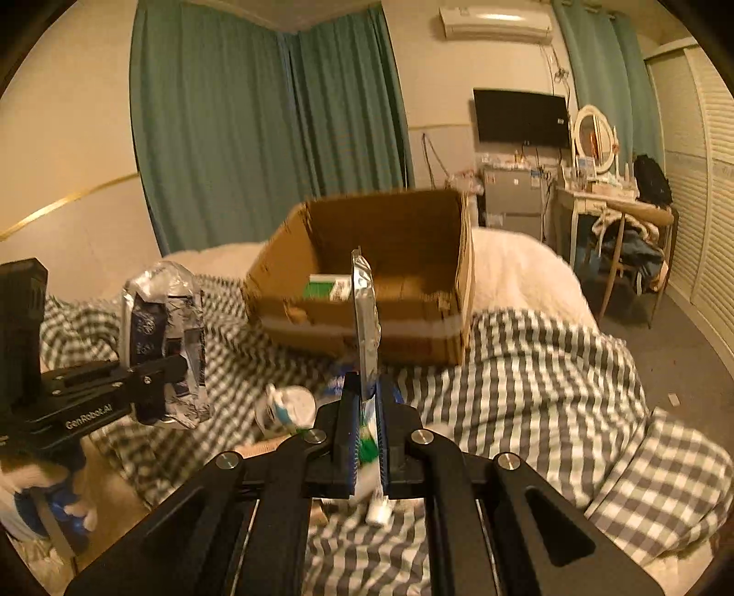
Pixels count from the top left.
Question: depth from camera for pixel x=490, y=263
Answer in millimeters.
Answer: ~442 mm

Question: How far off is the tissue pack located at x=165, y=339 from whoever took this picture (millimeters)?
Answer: ~156 mm

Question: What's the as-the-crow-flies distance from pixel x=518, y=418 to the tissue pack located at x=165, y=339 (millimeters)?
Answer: ~302 mm

